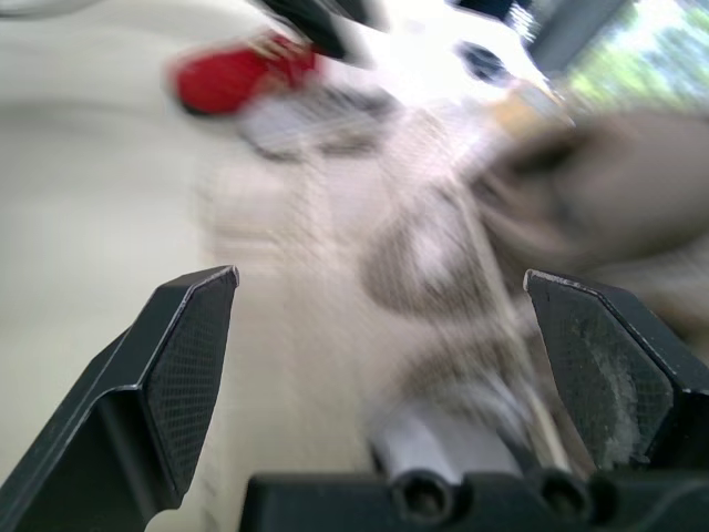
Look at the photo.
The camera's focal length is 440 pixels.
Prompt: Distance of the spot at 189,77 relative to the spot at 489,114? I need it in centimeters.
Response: 37.8

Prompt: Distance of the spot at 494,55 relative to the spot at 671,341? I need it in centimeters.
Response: 76.0

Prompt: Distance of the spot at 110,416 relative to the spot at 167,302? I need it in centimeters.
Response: 2.1

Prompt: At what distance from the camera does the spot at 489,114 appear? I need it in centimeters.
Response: 57.4

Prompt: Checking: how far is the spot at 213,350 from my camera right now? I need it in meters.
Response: 0.086

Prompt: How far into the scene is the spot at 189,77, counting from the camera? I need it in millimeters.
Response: 412

